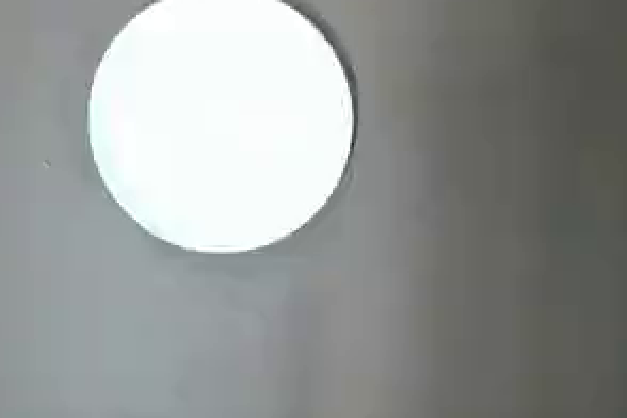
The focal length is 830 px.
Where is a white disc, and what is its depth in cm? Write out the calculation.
Location: (222, 101)
Opposite edges: (90, 120), (352, 120)
Apparent size = 352 − 90 = 262 px
Physical size ≈ 18.6 cm
Distance = focal length × physical size / apparent size = 830 × 18.6 / 262 = 58.9 cm
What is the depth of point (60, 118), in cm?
60.0
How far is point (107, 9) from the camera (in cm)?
58.7
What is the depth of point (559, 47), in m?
0.58
